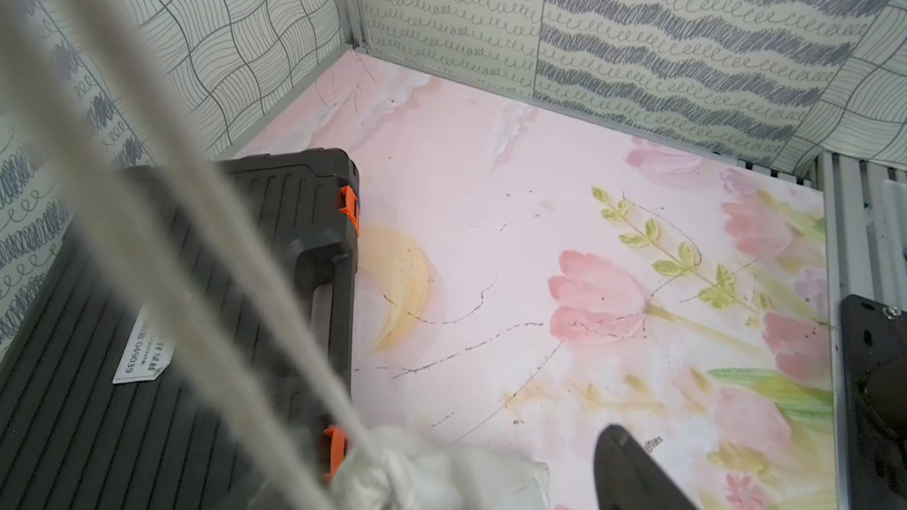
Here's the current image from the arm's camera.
jaw alignment to the black ribbed tool case near <89, 471> ... 248 millimeters to the left and 197 millimeters down
approach-axis distance from the fingertips to the black ribbed tool case near <89, 471> ... 125 millimeters
